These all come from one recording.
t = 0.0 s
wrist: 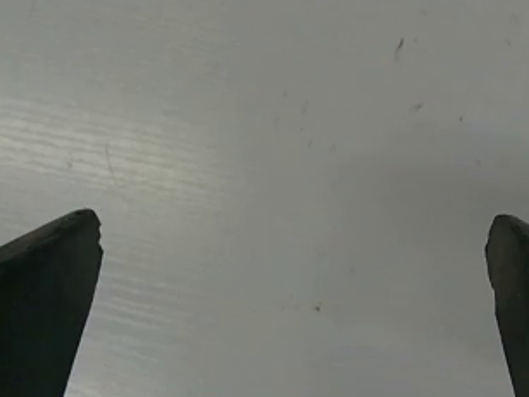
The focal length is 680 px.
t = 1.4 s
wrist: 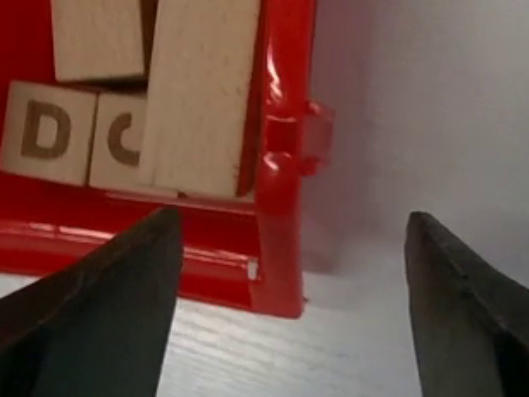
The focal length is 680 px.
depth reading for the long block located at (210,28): 191 mm
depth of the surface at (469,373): 91 mm
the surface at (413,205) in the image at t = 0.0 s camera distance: 295 mm
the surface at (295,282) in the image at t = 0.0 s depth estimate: 296 mm
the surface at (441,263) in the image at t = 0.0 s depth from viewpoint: 290 mm
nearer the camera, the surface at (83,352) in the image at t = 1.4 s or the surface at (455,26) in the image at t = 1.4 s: The surface at (83,352) in the image at t = 1.4 s
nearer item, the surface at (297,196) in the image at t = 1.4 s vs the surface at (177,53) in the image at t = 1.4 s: The surface at (297,196) in the image at t = 1.4 s
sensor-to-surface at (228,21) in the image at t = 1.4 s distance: 190 mm
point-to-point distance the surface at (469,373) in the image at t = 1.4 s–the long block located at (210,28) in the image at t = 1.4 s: 131 mm
